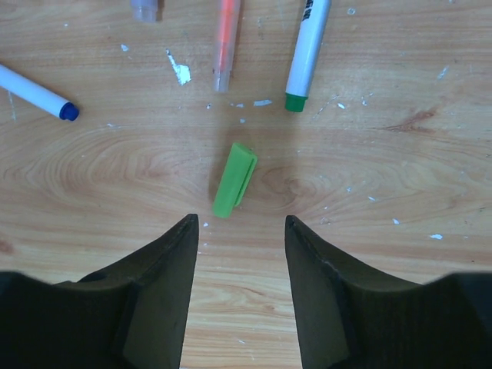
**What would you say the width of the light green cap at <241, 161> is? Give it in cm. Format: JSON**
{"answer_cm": 1.5}

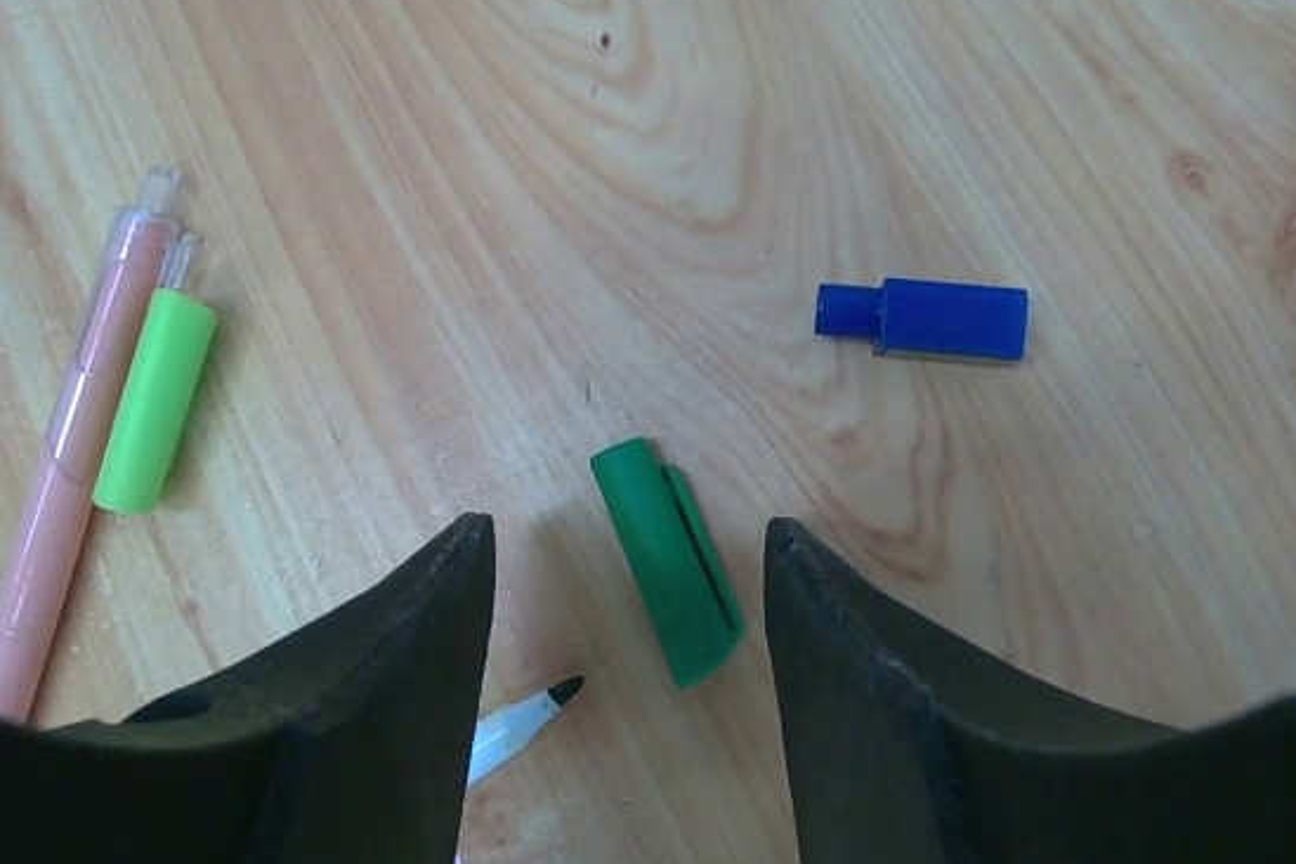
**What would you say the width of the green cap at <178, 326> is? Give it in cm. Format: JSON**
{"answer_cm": 1.2}

